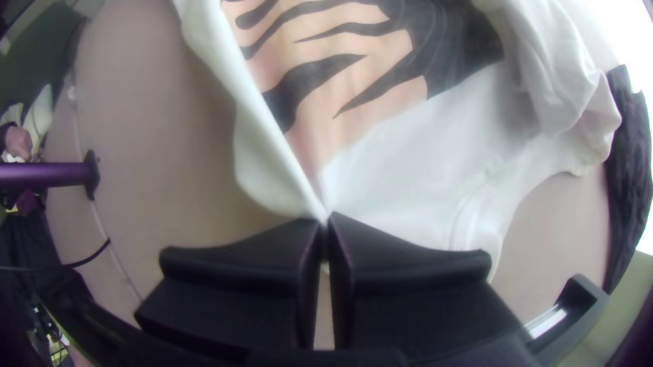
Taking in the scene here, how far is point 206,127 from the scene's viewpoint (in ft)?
0.515

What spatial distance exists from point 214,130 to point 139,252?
0.162m

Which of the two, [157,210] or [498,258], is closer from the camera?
[498,258]

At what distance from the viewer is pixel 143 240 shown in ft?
0.539

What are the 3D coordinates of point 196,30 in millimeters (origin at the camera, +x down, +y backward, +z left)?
(-106, -155, 110)

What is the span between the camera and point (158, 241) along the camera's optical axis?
162 millimetres

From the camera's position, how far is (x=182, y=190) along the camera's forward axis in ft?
0.520

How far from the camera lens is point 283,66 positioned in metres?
0.142

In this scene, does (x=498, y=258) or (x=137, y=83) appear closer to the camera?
(x=498, y=258)

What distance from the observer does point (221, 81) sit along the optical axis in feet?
0.506

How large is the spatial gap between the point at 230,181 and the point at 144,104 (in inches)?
4.85

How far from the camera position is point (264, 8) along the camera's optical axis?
0.472 feet

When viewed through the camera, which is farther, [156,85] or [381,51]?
[156,85]

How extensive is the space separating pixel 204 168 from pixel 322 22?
0.440 ft

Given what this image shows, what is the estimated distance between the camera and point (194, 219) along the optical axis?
0.157m

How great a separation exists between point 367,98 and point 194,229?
0.532ft

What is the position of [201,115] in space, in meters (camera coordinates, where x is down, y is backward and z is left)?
(-0.030, -0.158, 0.096)
